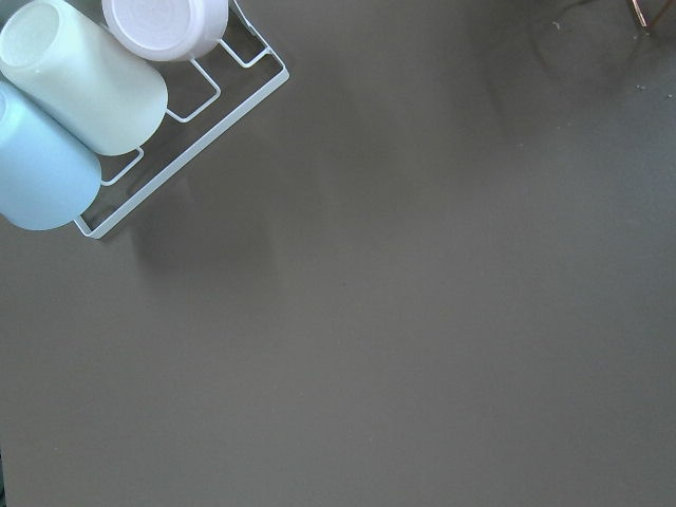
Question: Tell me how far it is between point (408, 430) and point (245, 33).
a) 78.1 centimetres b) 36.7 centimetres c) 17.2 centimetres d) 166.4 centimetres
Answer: b)

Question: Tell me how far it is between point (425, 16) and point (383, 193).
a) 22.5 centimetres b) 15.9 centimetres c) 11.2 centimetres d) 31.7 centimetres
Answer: b)

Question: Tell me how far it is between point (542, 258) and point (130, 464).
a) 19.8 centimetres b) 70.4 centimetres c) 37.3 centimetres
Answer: c)

